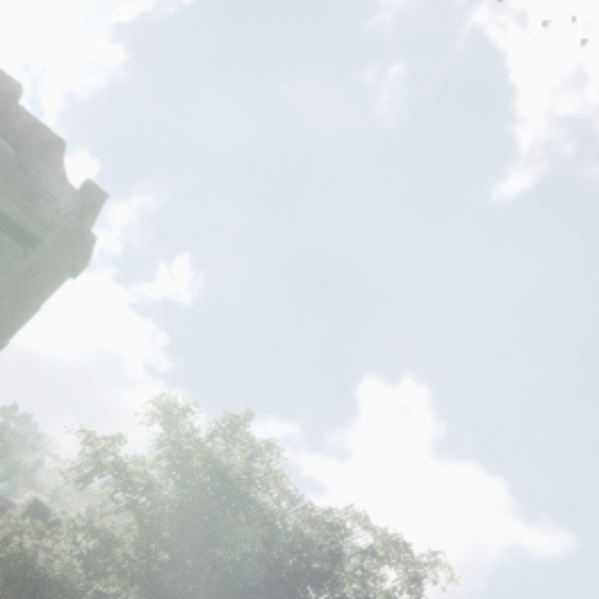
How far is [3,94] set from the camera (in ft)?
25.0

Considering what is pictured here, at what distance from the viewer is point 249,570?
14.7m

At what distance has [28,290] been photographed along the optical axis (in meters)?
5.17

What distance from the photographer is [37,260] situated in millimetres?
5268

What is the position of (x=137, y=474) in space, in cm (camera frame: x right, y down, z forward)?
(-339, 342, 1594)

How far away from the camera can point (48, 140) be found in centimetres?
776

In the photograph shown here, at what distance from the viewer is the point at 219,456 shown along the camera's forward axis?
15.6 meters

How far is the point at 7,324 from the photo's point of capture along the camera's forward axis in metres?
5.04

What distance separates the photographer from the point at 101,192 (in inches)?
348

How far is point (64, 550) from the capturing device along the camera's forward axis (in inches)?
629
